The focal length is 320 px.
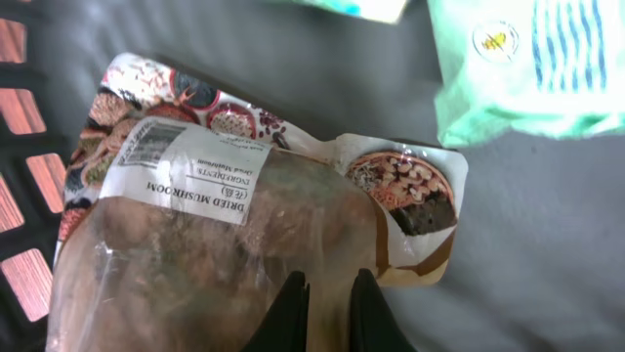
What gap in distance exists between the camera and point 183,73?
12.9 cm

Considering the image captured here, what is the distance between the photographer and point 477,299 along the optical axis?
0.134 m

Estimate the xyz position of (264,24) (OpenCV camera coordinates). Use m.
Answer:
(-0.020, -0.061, 0.127)

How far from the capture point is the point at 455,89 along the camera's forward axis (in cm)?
10.3

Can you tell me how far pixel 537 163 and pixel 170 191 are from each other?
0.131m

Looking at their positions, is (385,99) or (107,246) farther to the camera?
(385,99)

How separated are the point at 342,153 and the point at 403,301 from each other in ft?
0.240

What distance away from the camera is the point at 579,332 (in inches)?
5.01

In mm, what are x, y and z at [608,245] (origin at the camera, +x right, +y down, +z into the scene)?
(112, 26, 119)

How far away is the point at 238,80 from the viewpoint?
134 mm

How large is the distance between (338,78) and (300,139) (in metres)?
0.029

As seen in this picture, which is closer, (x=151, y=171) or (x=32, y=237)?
(x=151, y=171)

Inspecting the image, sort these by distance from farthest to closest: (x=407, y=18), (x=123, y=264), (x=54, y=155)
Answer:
1. (x=54, y=155)
2. (x=407, y=18)
3. (x=123, y=264)

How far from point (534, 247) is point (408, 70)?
0.282 feet

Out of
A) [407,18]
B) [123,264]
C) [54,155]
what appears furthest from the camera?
[54,155]

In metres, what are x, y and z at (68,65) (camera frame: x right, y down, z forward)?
(-0.109, -0.050, 0.140)

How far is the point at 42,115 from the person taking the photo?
0.138m

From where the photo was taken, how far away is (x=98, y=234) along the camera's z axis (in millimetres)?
95

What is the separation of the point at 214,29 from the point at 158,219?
8.2cm

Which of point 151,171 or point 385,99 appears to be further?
point 385,99

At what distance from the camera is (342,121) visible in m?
0.130

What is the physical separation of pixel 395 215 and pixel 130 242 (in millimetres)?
91

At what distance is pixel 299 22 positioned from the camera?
12.4 centimetres
